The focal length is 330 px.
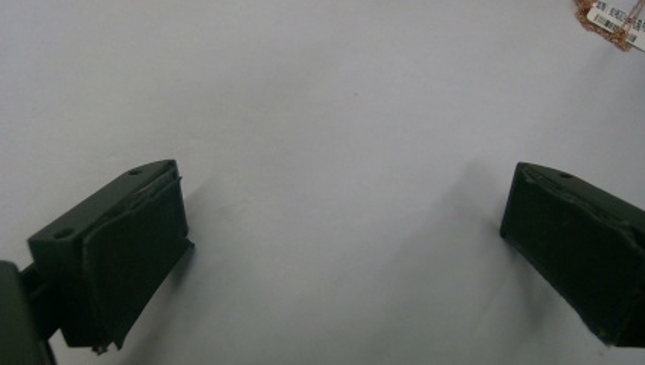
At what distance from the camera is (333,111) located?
4.41 inches

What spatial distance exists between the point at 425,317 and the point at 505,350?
0.072ft

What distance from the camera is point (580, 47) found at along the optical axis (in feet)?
0.42

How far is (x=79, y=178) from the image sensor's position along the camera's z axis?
10.1 cm

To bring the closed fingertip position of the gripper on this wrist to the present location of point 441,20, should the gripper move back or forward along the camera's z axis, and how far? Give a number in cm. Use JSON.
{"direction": "forward", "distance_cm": 1.9}

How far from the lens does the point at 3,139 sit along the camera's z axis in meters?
0.10

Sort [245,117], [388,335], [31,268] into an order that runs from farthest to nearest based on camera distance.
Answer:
[245,117] > [388,335] > [31,268]

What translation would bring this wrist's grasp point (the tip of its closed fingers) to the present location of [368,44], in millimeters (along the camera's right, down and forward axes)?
(7, -54, 12)

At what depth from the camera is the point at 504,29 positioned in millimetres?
129

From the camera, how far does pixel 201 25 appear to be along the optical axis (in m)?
0.12

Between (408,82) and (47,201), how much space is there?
0.399ft

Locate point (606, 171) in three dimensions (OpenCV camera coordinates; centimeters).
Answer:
(9.2, -0.4, 10.6)

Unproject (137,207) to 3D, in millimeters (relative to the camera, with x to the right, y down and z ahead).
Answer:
(-36, 5, 65)

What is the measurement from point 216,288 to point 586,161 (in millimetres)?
122

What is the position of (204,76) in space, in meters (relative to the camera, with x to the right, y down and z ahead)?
(-0.042, -0.037, 0.116)

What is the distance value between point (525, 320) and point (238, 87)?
11.3 cm

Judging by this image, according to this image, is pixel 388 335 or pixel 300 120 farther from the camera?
pixel 300 120

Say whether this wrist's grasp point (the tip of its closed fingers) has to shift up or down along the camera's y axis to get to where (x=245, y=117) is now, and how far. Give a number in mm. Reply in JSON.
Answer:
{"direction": "up", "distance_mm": 24}

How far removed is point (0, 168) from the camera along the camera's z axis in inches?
3.99

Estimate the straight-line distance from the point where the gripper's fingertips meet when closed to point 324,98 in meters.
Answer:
0.03

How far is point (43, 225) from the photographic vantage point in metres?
0.10

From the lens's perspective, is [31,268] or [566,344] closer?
[31,268]

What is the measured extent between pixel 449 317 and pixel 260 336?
50 millimetres

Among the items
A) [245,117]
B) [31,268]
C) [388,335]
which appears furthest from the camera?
[245,117]

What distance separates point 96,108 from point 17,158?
2.7cm

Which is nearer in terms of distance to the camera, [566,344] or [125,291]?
[125,291]

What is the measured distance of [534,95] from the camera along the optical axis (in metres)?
0.12
